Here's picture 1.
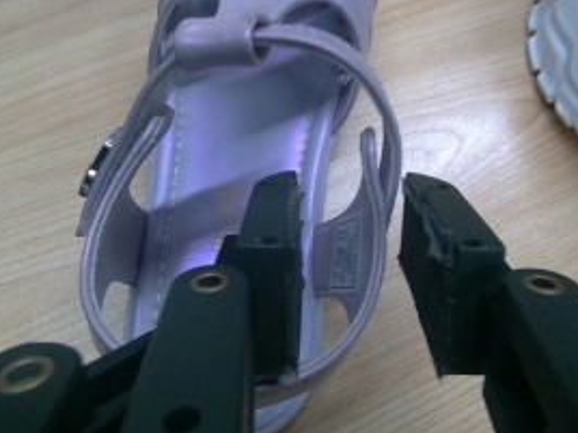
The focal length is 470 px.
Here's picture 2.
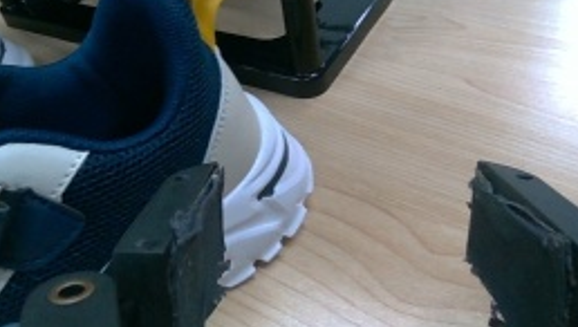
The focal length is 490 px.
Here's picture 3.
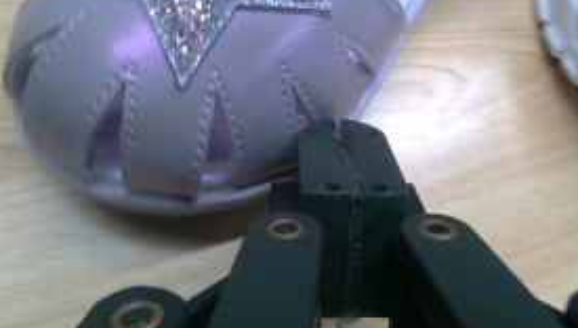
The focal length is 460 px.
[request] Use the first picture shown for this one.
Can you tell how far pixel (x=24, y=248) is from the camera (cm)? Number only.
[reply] 14.8
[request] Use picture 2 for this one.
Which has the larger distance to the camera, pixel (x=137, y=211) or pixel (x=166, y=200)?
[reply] pixel (x=137, y=211)
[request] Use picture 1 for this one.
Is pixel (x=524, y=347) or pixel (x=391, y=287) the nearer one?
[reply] pixel (x=524, y=347)
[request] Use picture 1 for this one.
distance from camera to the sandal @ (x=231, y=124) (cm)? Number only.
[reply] 15.9
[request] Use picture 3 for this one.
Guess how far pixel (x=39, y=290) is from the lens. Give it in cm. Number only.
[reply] 10.2
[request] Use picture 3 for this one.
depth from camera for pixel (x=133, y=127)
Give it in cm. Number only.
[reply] 9.2
